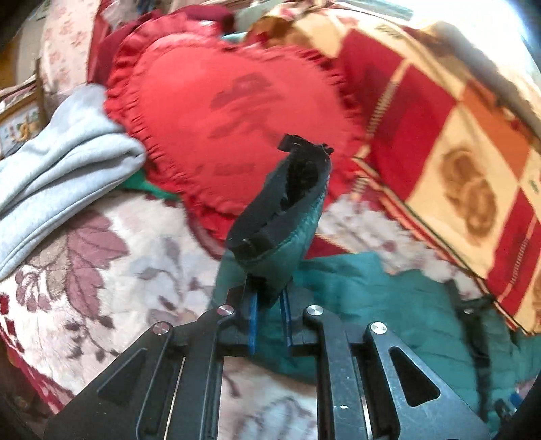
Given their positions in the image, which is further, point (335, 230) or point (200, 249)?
point (335, 230)

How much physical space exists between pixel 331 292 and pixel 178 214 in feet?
0.725

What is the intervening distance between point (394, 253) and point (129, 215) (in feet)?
1.403

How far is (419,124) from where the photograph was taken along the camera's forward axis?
0.286 m

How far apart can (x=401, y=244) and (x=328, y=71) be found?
359mm

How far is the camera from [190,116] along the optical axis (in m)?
0.231

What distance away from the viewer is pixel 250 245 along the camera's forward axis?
0.074 meters

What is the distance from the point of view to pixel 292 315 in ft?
0.237

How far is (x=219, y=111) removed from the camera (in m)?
0.242

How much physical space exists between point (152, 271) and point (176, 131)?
0.179 meters

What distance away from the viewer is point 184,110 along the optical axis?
228mm

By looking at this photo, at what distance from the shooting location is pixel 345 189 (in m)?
0.342

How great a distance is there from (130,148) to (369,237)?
391 millimetres

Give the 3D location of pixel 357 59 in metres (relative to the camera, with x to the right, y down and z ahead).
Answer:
(0.173, -0.318, 0.294)

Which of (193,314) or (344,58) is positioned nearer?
(193,314)

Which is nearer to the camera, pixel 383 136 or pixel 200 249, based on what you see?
pixel 200 249

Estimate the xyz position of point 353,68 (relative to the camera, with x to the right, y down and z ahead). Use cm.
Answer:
(16.2, -29.6, 30.4)

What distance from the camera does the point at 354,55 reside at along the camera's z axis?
0.963 ft

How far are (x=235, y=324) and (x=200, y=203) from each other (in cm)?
22.7

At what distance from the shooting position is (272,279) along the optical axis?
8.2 centimetres

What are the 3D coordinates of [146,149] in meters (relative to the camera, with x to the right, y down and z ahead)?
(-0.161, -0.092, 0.226)
